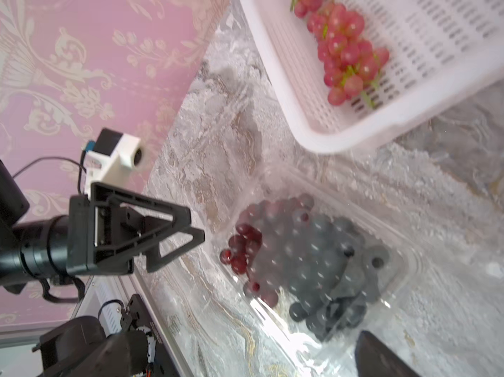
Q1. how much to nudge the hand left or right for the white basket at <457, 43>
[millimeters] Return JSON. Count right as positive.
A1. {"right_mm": 204}

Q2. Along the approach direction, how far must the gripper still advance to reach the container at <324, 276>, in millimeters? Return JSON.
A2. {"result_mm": 95}

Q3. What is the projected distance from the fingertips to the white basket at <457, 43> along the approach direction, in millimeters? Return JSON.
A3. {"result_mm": 206}

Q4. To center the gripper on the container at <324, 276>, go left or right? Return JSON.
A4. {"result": "right"}

